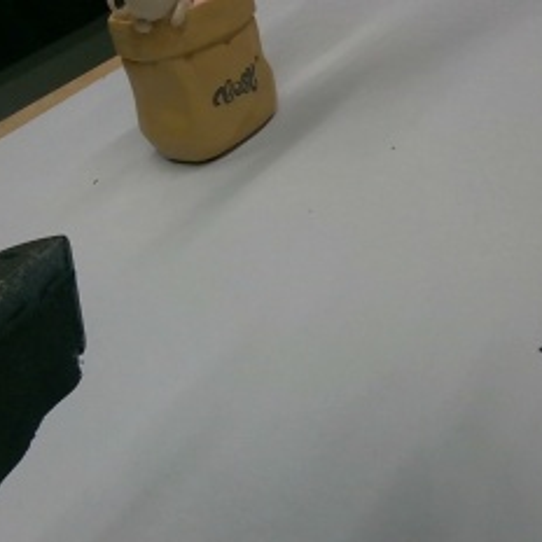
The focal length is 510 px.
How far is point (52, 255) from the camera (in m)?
0.088
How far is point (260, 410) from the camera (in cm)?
16.7
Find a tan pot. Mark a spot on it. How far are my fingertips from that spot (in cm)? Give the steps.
Where the fingertips would meet: pixel (326, 309), depth ≈ 11.2 cm
Tan pot: pixel (199, 73), depth ≈ 25.7 cm
Ahead = object depth − fingertip depth = 25.7 − 11.2 = 14.5 cm
Right of the fingertips ≈ -5.0 cm
Down from the fingertips ≈ -11.2 cm
Total distance = √(ahead² + right² + down²) = √(14.5² + (-5.0)² + (-11.2)²) = 19.0 cm
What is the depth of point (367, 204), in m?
0.230
